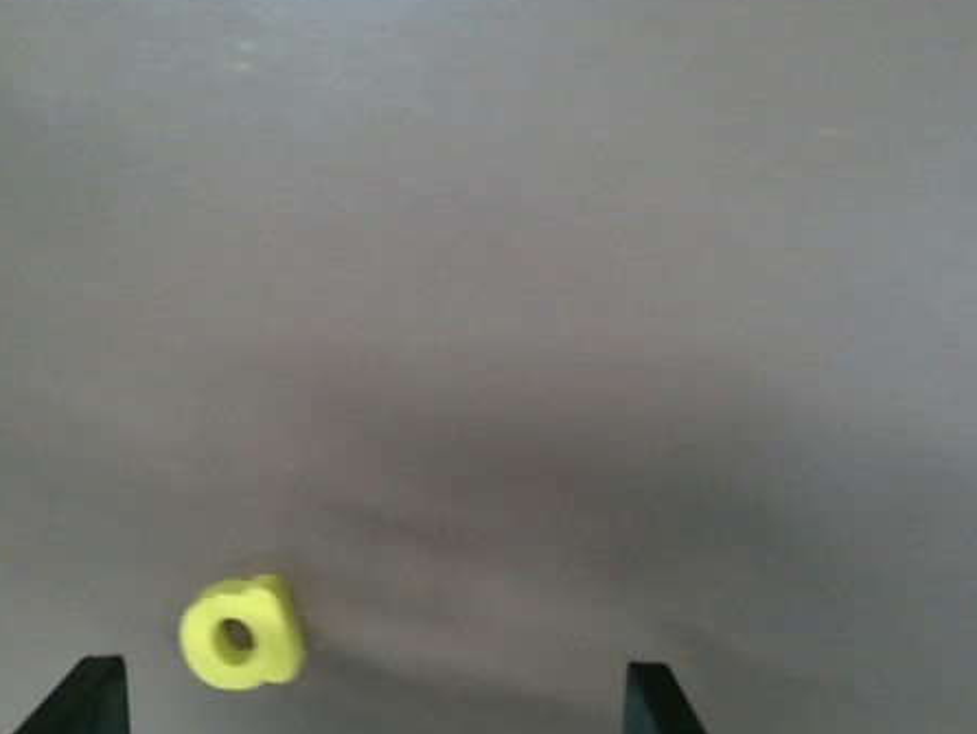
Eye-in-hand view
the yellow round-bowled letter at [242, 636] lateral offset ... left by 0.035 meters
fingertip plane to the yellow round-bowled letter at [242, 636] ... 0.034 meters
